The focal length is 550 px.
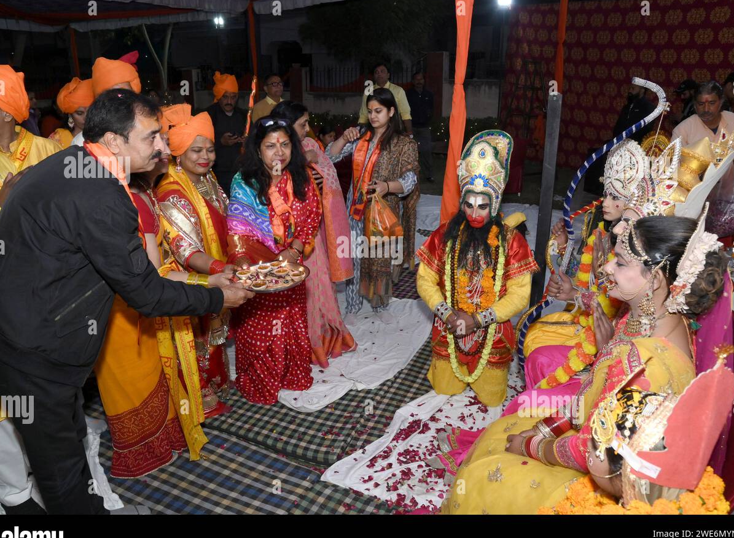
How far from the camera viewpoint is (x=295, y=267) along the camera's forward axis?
11.3 feet

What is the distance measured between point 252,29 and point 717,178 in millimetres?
6919

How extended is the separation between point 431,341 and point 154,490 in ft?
7.61

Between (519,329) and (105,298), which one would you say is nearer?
(105,298)

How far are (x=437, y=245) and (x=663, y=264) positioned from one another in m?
1.87

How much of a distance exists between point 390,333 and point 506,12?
1425cm

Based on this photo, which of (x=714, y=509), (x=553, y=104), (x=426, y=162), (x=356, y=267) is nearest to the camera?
(x=714, y=509)

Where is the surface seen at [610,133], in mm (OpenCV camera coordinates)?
(5030, -2798, 11320)

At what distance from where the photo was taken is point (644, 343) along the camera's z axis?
2044mm

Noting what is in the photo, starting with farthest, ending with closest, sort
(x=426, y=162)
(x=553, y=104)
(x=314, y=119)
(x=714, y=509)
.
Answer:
(x=314, y=119) > (x=426, y=162) > (x=553, y=104) > (x=714, y=509)

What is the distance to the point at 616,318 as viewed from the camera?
288 centimetres

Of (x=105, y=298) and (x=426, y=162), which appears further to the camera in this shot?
(x=426, y=162)

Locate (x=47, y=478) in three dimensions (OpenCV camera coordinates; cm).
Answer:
(-139, 91, 237)

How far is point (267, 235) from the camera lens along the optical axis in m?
3.88

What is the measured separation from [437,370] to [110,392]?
2.19 metres

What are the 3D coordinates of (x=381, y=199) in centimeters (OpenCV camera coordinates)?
(13, -64, 503)

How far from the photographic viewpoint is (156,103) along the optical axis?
2498 mm

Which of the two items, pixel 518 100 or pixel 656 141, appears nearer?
pixel 656 141

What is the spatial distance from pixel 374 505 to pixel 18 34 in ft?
59.1

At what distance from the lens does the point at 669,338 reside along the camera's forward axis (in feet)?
7.09

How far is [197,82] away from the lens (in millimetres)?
17803

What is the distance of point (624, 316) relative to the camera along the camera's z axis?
2419mm

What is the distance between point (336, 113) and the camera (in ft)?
56.6
